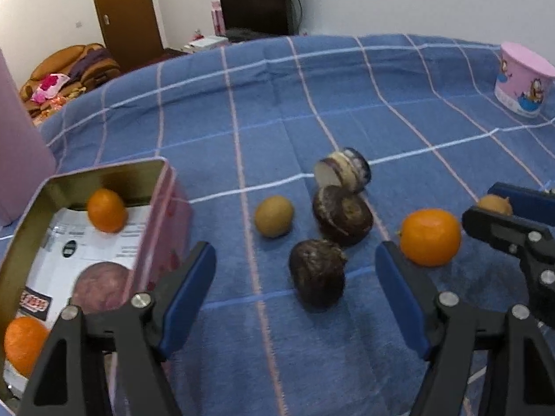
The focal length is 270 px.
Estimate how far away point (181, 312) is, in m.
0.07
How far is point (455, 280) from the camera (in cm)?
13.8
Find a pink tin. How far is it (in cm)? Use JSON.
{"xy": [514, 84], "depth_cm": 27.0}
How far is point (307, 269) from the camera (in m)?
0.13
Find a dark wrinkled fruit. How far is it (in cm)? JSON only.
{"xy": [316, 263], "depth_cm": 12.6}
